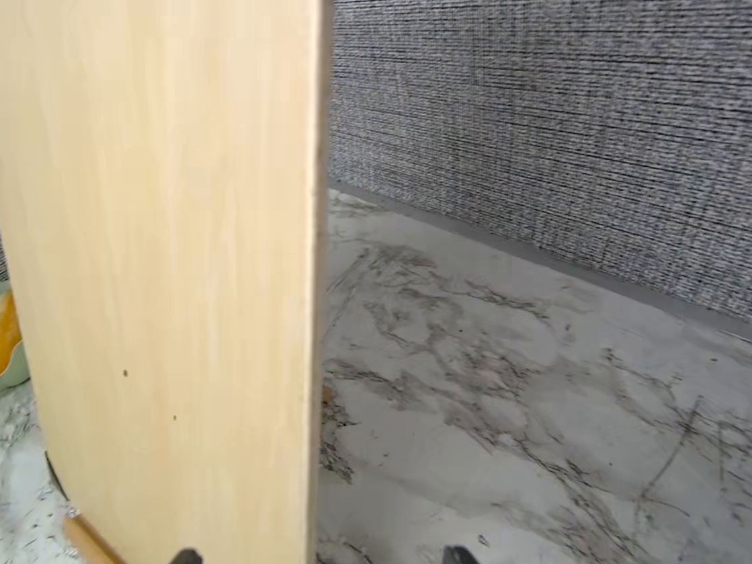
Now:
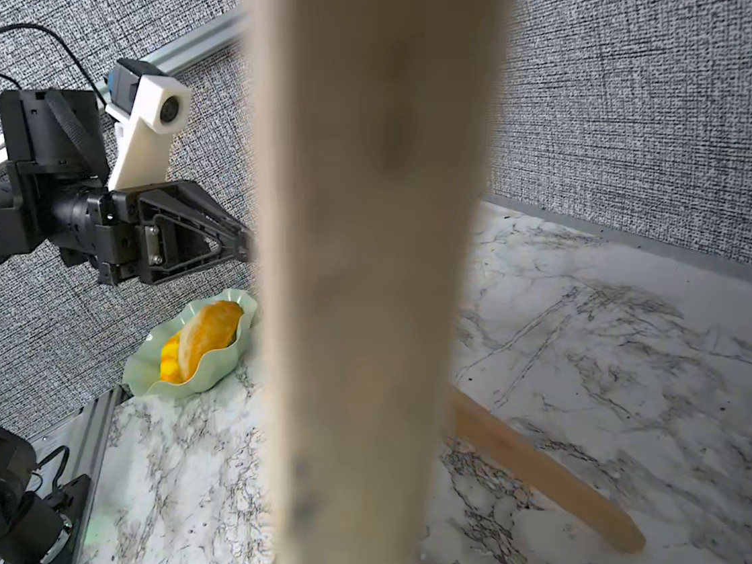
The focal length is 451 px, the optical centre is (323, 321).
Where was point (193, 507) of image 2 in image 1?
[32, 503]
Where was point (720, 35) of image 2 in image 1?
[449, 56]
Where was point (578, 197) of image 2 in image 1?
[364, 172]
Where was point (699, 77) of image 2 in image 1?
[438, 85]
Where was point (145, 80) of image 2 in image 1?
moved
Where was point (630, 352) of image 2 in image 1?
[406, 297]
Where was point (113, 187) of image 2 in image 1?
moved
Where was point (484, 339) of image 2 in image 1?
hidden
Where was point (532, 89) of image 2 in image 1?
hidden
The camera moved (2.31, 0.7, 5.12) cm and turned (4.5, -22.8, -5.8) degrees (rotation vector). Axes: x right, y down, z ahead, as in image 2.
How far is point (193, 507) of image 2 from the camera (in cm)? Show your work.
Match in image 1: (32, 503)
Lens distortion: small, but non-square pixels can throw off triangulation
Estimated depth ≈ 49.8 cm
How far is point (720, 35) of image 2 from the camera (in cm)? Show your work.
Match in image 1: (449, 56)
Lens distortion: small, but non-square pixels can throw off triangulation
Estimated depth ≈ 36.5 cm
